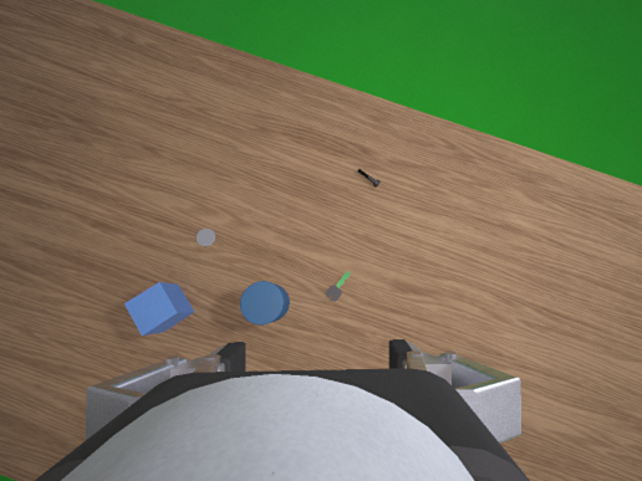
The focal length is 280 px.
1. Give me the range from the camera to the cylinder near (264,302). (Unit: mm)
321
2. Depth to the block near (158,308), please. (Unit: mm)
334
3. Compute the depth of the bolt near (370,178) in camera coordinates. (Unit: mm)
397
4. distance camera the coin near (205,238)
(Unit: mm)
393
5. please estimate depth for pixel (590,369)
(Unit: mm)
335
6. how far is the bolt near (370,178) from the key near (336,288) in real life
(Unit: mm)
163
